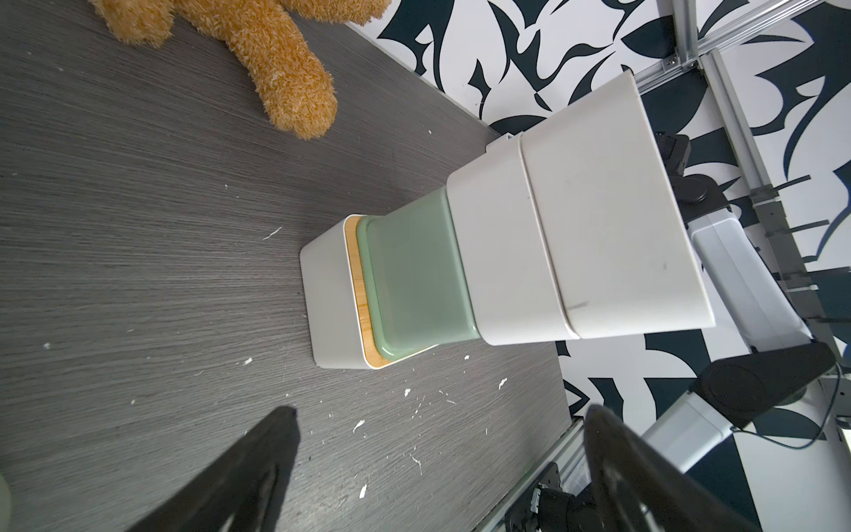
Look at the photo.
Tell the distance of the fingers tips to the brown teddy bear. In inches, please. Tell me briefly.
Something like 13.5 inches.

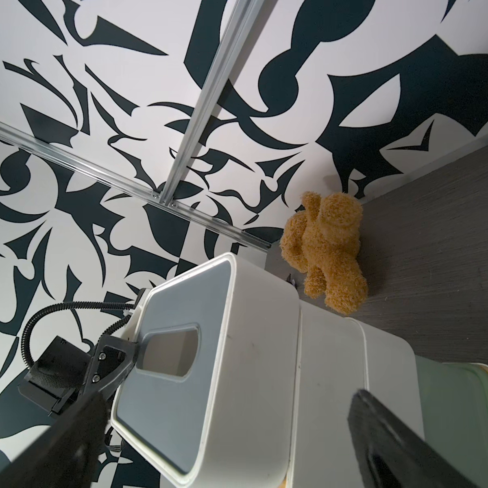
Tell the distance of the fingers tips to the brown teddy bear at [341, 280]. In inches, please. Tell me briefly.
Something like 17.2 inches.

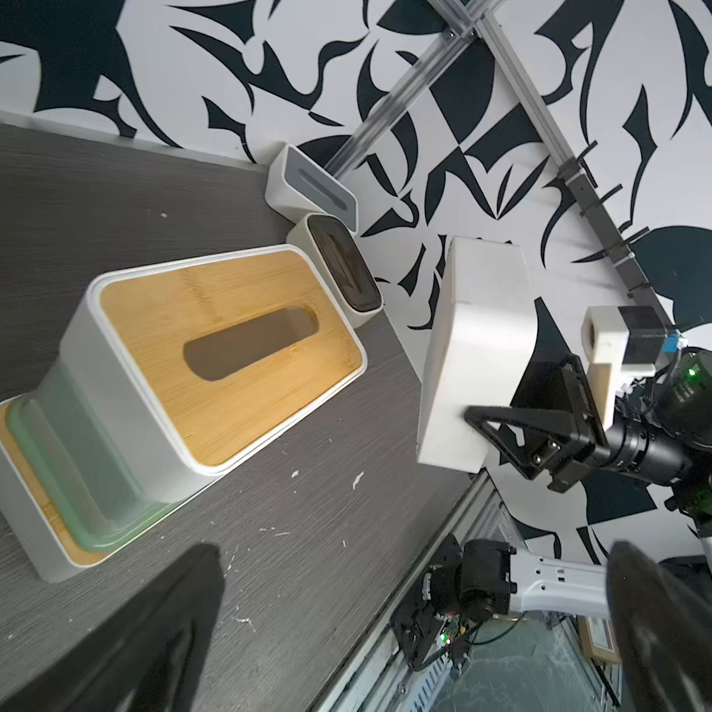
Tell the distance of the fingers tips to the bamboo-lidded box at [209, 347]. In inches, please. Tell me briefly.
Something like 8.0 inches.

